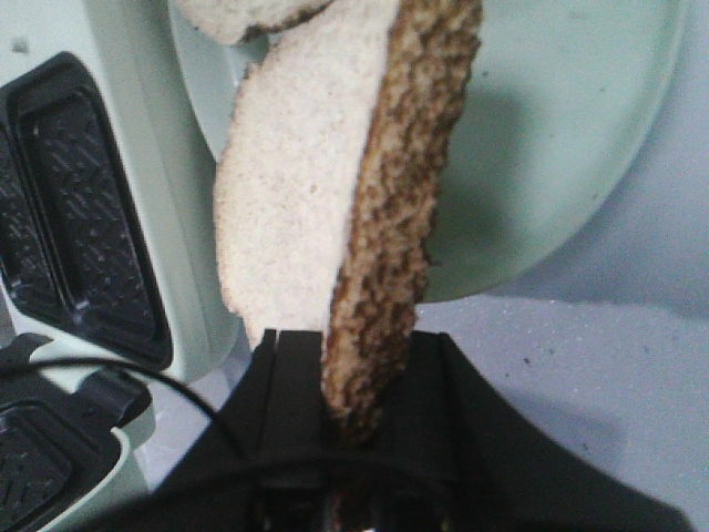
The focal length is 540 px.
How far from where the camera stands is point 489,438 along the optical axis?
7.7cm

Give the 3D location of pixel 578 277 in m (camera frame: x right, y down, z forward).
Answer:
(0.064, 0.010, 0.156)

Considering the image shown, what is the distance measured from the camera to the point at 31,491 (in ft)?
0.682

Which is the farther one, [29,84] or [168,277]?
[29,84]

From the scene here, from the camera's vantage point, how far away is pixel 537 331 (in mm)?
171

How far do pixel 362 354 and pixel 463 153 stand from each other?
0.305ft

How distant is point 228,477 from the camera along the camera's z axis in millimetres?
73

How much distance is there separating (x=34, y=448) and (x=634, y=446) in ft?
0.749

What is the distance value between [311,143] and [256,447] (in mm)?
66

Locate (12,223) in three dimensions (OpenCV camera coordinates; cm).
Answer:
(-21.0, -1.1, 33.6)

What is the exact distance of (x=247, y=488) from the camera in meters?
0.072

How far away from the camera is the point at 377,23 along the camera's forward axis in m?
0.101

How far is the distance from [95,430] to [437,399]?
195 mm

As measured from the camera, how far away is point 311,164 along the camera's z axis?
121 millimetres

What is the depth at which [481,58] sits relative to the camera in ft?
0.499

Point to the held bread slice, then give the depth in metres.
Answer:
[334, 212], 0.115 metres

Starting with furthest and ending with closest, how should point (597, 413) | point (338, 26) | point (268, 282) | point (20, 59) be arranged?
point (20, 59)
point (597, 413)
point (268, 282)
point (338, 26)
